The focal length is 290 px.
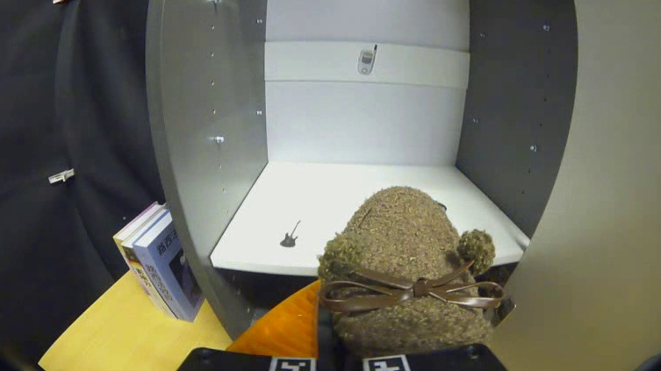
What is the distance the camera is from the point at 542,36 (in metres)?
0.201

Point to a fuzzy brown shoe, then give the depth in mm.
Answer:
[408,266], 121 mm

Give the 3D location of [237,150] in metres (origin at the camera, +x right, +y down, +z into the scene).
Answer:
(-0.112, -0.047, 0.329)

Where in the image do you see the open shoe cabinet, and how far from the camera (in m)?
(211, 99), 0.248 m

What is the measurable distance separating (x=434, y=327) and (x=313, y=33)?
1.498 ft

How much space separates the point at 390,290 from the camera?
108mm

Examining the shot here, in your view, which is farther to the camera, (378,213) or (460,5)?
(460,5)

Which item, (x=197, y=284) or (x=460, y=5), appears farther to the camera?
(x=197, y=284)

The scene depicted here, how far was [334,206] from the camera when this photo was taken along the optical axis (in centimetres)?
34.3

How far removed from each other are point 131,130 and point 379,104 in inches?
25.29

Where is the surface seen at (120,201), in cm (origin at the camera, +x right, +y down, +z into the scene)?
(-62.9, 7.0, 69.7)

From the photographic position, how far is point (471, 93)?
15.99 inches

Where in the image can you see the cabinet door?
(650, 169)

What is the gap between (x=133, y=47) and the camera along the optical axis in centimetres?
53.9

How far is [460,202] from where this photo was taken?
35.8 cm

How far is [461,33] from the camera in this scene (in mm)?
378

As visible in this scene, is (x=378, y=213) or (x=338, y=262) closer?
(x=338, y=262)

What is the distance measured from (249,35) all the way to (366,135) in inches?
10.35

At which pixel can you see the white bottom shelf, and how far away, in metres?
(316, 204), 0.347 metres

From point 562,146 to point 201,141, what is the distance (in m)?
0.339

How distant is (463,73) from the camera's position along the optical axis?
0.409 m
